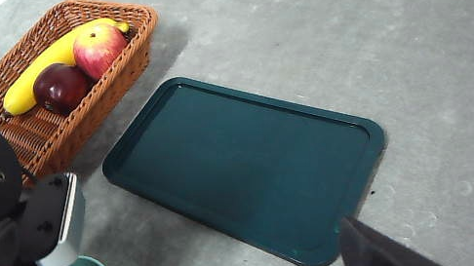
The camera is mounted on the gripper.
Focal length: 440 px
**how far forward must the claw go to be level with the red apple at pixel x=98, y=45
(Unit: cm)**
43.3 cm.

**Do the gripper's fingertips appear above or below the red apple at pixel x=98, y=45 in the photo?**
Below.

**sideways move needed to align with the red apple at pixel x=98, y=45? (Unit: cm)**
Left by 9.6 cm.

